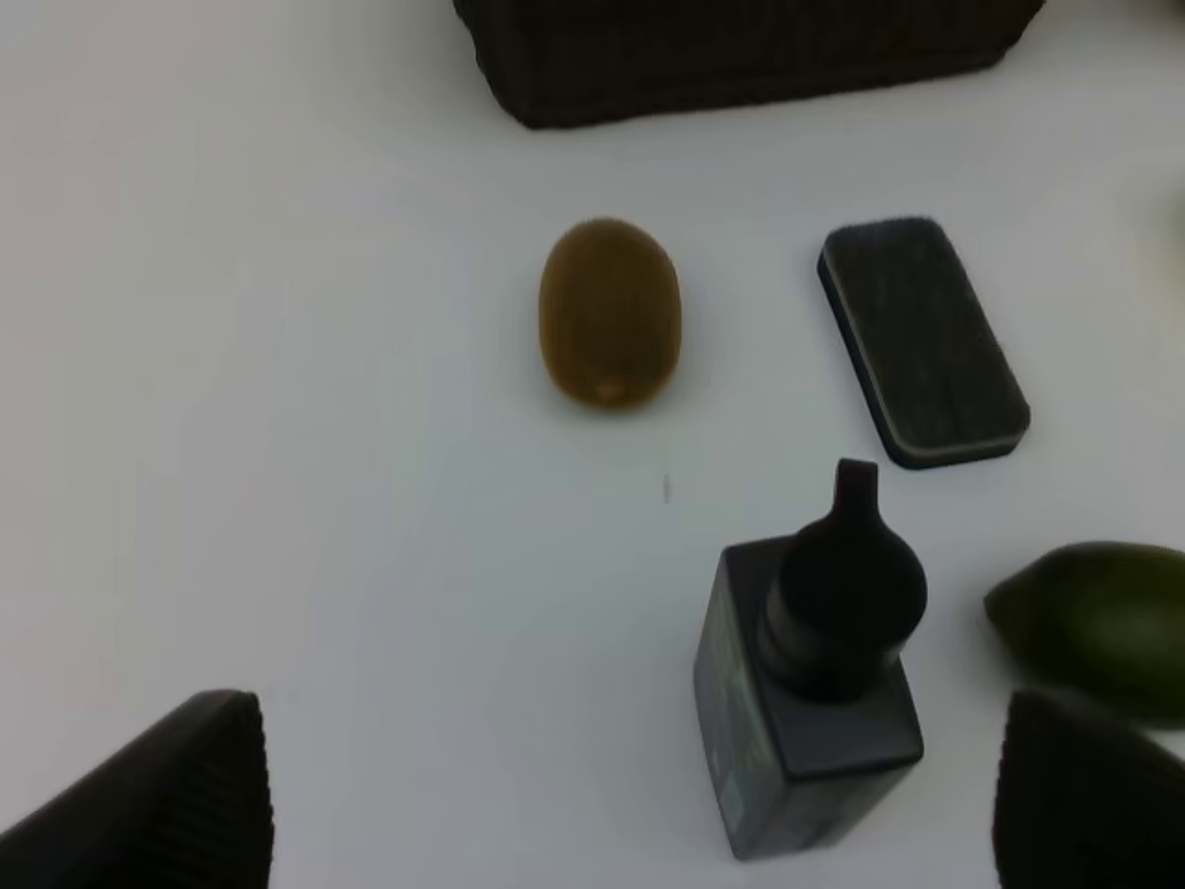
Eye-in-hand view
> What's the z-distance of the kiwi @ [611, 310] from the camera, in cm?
About 41.0 centimeters.
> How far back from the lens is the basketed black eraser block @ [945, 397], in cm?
I'd estimate 41.9 centimeters.
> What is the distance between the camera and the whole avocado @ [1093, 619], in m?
I'd estimate 0.342 meters.
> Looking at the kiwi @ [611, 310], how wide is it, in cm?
I'd put it at 5.3 centimeters.
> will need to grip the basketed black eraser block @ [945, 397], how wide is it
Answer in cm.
Just about 5.5 centimeters.
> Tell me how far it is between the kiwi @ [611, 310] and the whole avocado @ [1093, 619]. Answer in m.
0.190 meters
